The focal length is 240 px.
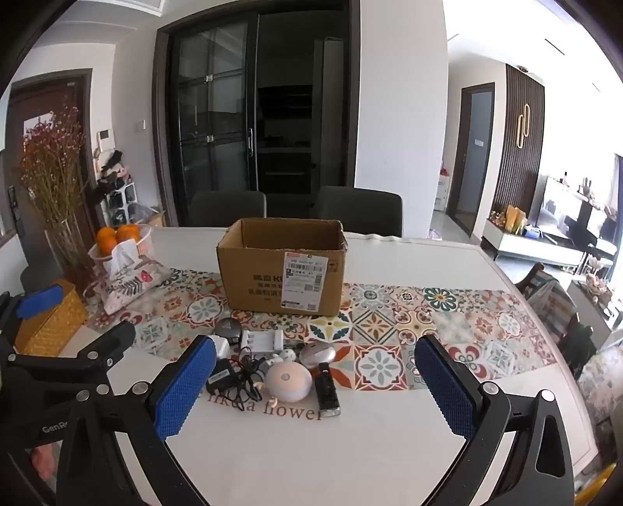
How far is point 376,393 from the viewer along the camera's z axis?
0.344m

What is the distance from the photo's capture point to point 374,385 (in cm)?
35.7

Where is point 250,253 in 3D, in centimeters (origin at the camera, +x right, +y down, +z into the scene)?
(-11.5, -2.7, 41.9)

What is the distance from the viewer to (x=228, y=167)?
167.4 centimetres

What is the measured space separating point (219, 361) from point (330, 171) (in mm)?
1678

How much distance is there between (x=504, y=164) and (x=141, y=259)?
125.29 inches

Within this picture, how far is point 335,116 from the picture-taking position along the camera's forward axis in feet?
4.922

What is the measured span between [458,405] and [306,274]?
0.381 m

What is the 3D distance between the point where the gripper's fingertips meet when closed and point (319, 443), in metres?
0.256

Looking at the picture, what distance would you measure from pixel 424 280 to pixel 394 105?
1269 millimetres

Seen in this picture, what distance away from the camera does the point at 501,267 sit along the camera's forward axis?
206.0 centimetres

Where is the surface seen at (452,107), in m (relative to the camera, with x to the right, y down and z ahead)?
(2.112, -2.471, 2.611)

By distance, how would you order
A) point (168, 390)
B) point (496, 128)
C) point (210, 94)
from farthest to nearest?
point (496, 128), point (210, 94), point (168, 390)

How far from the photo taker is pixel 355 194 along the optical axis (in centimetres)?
98.0

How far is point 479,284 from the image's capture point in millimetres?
594

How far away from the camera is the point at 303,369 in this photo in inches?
13.74

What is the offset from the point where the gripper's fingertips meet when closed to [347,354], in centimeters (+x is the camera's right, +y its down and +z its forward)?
(5.7, 12.0, 28.3)

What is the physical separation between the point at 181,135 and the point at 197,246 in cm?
144.8

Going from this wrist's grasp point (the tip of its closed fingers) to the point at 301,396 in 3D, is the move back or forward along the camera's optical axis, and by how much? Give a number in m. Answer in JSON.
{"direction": "forward", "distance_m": 0.191}

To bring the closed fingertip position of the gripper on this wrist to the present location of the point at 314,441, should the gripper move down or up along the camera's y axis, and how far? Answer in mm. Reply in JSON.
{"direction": "down", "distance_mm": 208}

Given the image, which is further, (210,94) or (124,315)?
(210,94)

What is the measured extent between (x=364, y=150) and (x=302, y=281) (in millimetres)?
1312

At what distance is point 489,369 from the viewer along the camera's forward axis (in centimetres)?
35.5

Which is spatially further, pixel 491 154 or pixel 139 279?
pixel 491 154

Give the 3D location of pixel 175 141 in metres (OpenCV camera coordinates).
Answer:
(-1.152, -1.047, 1.534)

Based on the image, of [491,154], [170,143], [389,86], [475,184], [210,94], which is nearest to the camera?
[389,86]

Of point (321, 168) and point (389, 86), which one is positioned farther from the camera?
point (321, 168)
